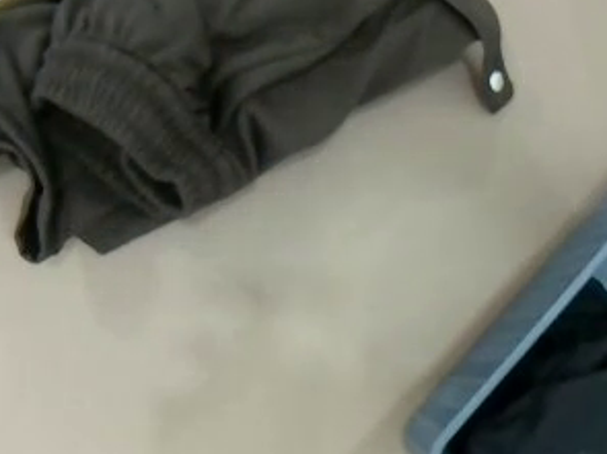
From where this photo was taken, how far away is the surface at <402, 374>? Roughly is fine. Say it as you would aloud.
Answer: Forty-nine centimetres
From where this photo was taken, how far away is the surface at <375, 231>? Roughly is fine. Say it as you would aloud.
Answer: Fifty centimetres
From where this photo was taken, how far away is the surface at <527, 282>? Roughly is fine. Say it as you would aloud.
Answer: Fifty-one centimetres
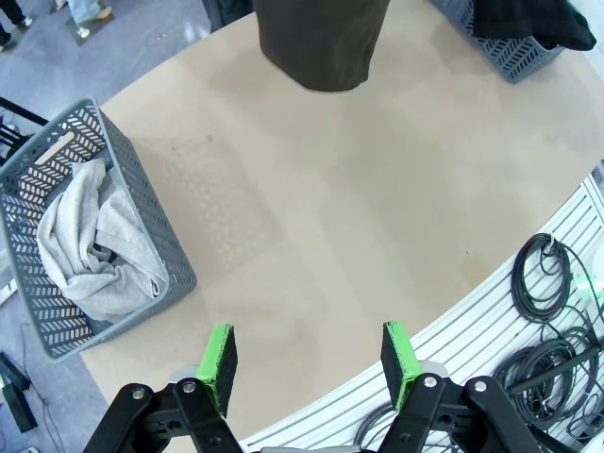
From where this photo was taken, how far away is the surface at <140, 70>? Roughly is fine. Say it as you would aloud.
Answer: One hundred fifty centimetres
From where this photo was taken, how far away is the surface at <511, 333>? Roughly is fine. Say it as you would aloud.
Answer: Fifty-eight centimetres
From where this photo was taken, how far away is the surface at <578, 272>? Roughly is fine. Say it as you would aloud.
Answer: Fifty-nine centimetres
